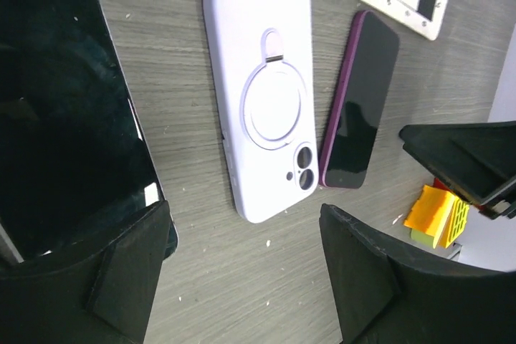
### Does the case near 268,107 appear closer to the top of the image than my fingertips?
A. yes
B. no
A

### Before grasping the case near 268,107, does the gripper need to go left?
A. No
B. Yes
A

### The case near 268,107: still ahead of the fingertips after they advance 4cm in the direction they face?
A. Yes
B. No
A

